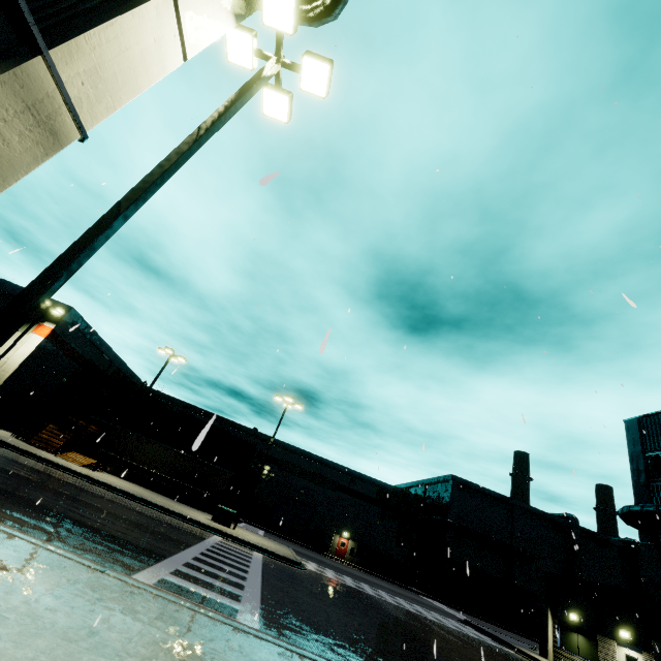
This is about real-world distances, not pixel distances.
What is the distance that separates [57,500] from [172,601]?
8651 mm

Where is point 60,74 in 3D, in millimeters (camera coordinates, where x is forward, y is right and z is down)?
(3848, -3144, -2976)

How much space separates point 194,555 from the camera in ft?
37.0

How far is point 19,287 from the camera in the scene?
98.9ft

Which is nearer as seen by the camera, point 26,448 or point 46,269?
point 46,269

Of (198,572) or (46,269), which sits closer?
(46,269)

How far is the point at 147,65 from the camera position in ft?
16.2

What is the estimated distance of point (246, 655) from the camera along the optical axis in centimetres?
465

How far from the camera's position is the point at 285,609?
907 centimetres

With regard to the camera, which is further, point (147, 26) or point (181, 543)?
point (181, 543)

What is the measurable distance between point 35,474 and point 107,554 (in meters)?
10.3

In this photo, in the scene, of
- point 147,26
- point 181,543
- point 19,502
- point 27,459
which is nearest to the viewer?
point 147,26

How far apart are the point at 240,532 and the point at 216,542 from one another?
7823mm

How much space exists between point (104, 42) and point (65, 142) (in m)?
1.35

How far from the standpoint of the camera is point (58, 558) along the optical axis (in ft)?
17.6

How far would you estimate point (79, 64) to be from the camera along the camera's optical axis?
4.00 m

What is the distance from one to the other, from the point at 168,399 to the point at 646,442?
5217 cm

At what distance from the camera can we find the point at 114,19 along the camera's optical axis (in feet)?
13.8

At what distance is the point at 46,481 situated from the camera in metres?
13.7

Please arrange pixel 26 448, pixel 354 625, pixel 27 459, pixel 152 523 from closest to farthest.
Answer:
1. pixel 354 625
2. pixel 152 523
3. pixel 27 459
4. pixel 26 448

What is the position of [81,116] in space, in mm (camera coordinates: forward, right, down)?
(4266, -3219, -2766)

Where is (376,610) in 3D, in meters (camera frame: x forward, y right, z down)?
(15.22, 2.12, 12.91)

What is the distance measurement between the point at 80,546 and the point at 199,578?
3042mm
